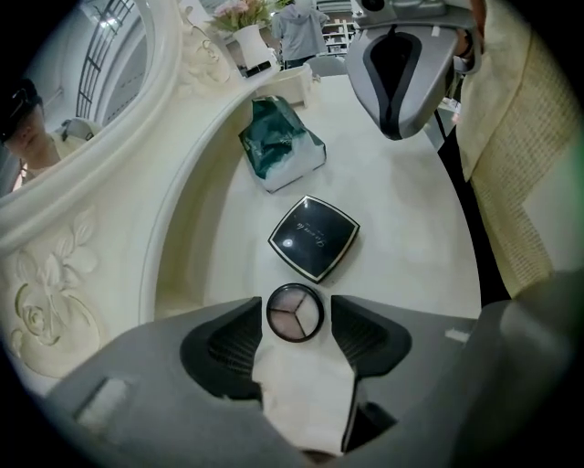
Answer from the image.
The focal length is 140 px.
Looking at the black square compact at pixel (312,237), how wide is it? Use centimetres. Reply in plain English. The true width of the black square compact at pixel (312,237) is 6.4 centimetres.
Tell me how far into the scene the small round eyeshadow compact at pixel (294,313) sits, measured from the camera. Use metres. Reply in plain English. From where the picture was taken, the small round eyeshadow compact at pixel (294,313) is about 0.100 metres away.
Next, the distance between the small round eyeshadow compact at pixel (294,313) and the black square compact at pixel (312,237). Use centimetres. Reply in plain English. Measured point to point, the small round eyeshadow compact at pixel (294,313) and the black square compact at pixel (312,237) are 6.5 centimetres apart.
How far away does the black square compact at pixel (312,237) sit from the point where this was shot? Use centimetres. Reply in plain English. The black square compact at pixel (312,237) is at a depth of 11.8 centimetres.
